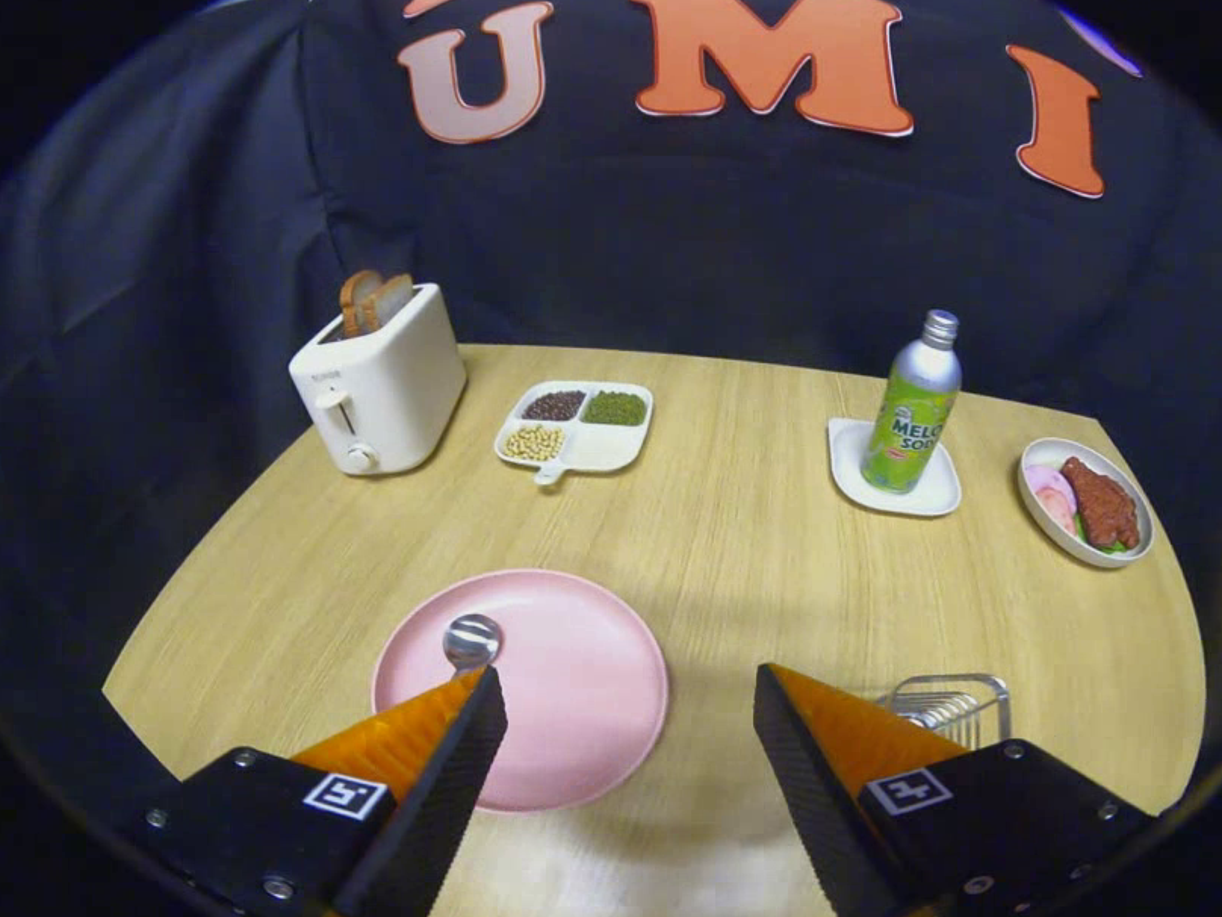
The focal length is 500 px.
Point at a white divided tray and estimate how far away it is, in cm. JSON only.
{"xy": [611, 447], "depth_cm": 49.2}
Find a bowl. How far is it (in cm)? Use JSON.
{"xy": [1035, 497], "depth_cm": 36.3}
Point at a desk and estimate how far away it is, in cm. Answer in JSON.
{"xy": [740, 550], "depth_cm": 39.6}
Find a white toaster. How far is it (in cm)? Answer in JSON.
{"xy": [380, 391], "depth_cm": 41.4}
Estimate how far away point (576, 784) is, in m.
0.24
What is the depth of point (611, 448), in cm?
49.0
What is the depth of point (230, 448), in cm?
77.9
